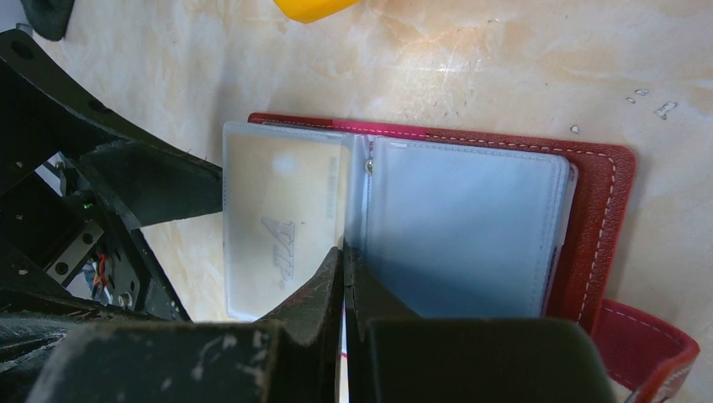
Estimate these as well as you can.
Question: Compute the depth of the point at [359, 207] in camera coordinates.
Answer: That's 13.9 cm.

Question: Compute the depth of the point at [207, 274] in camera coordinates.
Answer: That's 24.1 cm.

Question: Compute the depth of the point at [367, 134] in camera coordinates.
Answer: That's 13.8 cm.

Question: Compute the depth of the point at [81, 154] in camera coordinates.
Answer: That's 16.7 cm.

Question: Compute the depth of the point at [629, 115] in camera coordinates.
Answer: That's 9.0 cm.

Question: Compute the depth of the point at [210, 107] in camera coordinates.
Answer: That's 20.9 cm.

